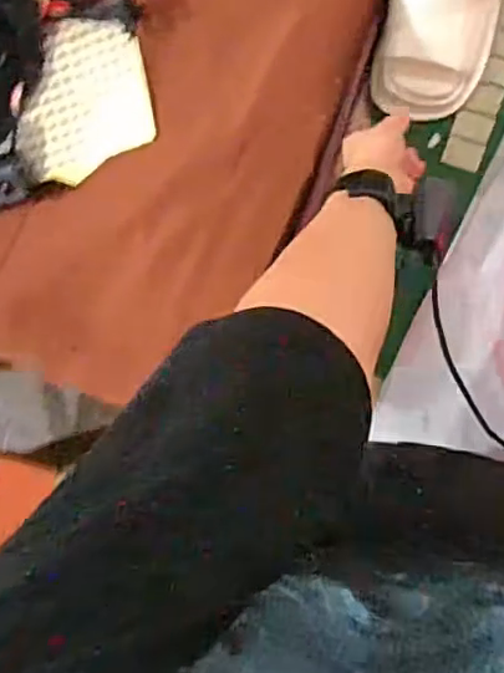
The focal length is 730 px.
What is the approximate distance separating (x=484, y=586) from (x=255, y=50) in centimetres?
56.8

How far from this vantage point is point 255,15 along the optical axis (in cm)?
69.2

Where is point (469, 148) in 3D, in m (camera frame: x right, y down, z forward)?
(0.228, -0.199, 0.725)

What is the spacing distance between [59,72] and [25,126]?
0.213 feet

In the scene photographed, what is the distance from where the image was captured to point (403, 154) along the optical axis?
0.68 metres

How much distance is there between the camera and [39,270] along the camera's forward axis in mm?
774

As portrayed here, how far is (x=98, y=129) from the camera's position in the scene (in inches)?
29.31

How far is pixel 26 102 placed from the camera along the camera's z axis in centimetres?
74.5

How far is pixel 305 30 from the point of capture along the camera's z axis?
679 mm

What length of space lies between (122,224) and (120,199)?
2.7 centimetres

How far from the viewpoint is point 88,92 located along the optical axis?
2.438 feet

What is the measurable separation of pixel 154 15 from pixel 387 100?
0.826 ft

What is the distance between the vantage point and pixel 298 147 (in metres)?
0.69

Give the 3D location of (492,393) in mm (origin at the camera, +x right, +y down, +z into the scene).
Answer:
(240, 54, 714)

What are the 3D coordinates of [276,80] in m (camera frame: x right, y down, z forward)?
(0.025, -0.254, 0.690)

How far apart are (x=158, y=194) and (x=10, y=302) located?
8.04 inches

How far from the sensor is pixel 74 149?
749 millimetres
